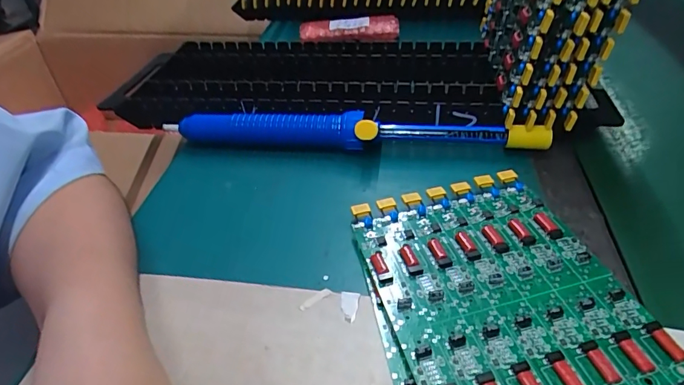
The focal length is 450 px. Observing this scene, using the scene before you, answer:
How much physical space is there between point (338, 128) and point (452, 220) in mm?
129

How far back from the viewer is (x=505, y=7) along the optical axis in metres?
0.418

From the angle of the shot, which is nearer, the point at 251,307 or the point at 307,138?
the point at 251,307

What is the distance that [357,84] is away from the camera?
41.2cm

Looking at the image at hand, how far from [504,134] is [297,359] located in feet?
0.760

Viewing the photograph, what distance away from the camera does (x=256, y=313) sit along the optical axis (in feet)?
0.868

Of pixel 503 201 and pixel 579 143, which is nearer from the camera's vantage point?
pixel 503 201

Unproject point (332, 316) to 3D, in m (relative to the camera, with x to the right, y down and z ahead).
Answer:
(-0.006, 0.071, 0.258)

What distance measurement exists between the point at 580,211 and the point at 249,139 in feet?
0.877

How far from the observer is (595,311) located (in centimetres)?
23.8

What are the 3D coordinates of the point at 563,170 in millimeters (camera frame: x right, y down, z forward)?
(170, -17, 342)

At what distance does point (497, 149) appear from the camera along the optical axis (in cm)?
36.1

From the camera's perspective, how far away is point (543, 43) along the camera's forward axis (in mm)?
315

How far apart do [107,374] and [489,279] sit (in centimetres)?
19.7

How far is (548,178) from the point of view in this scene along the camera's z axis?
0.337m

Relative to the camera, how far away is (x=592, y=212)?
1.037 feet

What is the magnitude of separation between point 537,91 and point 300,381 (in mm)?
271

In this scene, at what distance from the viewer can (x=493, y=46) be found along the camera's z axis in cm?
43.6

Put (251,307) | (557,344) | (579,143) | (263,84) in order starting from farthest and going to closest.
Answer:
(263,84)
(579,143)
(251,307)
(557,344)

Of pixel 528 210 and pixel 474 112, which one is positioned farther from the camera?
pixel 474 112

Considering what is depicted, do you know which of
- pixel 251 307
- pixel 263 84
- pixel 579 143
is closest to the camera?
pixel 251 307

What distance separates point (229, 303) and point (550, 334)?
0.590ft

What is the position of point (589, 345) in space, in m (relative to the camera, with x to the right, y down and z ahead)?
(0.124, 0.076, 0.222)
